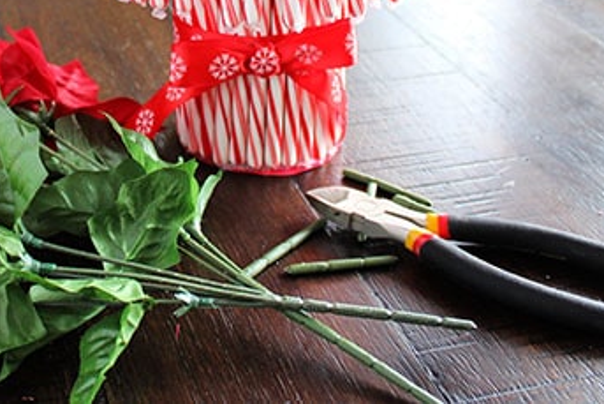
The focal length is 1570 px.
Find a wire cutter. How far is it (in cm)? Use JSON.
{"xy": [486, 276], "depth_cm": 77.7}
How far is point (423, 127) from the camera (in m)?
0.95
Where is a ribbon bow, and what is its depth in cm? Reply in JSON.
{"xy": [247, 60], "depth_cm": 87.3}
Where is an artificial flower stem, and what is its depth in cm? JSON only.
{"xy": [235, 290], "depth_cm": 75.9}
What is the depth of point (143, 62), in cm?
105.9
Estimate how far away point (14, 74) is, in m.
0.92
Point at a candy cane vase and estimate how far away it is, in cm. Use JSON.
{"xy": [259, 39], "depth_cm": 87.0}
